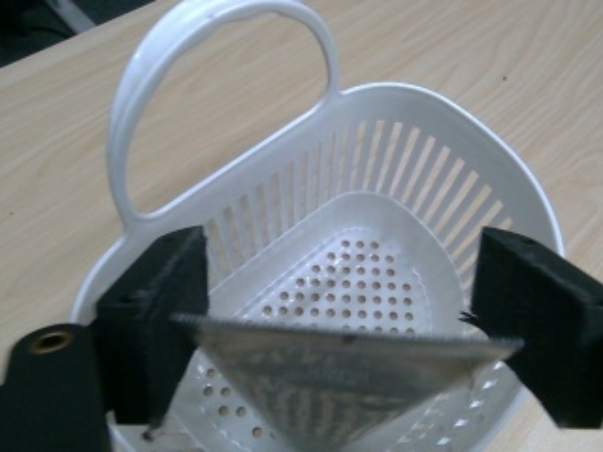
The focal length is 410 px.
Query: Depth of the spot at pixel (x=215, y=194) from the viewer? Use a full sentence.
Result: Measured from the camera, the spot at pixel (x=215, y=194) is 14.7 cm away.
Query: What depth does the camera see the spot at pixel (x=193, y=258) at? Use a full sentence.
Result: Looking through the camera, the spot at pixel (x=193, y=258) is about 8.9 cm away.
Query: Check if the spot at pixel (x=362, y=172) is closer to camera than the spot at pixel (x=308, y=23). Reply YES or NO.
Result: NO
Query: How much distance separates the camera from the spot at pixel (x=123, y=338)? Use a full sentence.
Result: The z-distance from the camera to the spot at pixel (x=123, y=338) is 6.6 cm.
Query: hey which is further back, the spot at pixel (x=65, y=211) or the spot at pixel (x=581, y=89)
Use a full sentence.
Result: Comparing how far the spot at pixel (x=65, y=211) and the spot at pixel (x=581, y=89) are from the camera, the farther is the spot at pixel (x=581, y=89).
